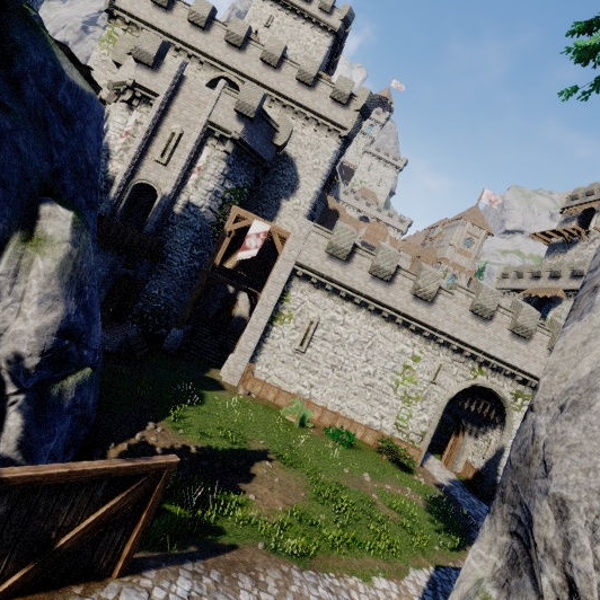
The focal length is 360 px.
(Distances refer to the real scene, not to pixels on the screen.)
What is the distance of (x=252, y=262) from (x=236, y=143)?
8424 millimetres

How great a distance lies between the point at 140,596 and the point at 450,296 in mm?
21497

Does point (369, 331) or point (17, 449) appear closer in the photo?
point (17, 449)

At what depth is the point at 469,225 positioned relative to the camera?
6567 centimetres

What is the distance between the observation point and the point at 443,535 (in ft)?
51.4

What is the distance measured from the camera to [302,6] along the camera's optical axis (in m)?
38.7

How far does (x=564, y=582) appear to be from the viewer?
1385mm

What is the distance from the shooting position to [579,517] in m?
1.44

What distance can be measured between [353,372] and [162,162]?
59.4 ft

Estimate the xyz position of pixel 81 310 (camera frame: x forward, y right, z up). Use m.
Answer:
(9.48, -5.68, -0.25)

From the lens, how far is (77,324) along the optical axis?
367 inches

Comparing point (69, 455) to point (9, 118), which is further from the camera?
point (69, 455)

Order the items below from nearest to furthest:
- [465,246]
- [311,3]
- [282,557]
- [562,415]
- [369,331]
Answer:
[562,415]
[282,557]
[369,331]
[311,3]
[465,246]

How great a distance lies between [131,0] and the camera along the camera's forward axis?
1009 inches

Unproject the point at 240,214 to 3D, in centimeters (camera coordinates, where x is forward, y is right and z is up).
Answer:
(2222, -368, 537)

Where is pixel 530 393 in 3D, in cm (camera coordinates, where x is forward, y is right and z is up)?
(2434, 1539, -612)

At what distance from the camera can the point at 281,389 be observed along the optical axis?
22.3 m

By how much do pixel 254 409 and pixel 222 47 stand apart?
2625cm

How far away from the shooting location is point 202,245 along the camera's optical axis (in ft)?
80.4

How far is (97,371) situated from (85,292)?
8.52 feet

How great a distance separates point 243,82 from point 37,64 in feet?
68.6

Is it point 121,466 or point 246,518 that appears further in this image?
point 246,518

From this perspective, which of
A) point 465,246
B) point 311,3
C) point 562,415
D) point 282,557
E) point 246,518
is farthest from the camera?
point 465,246
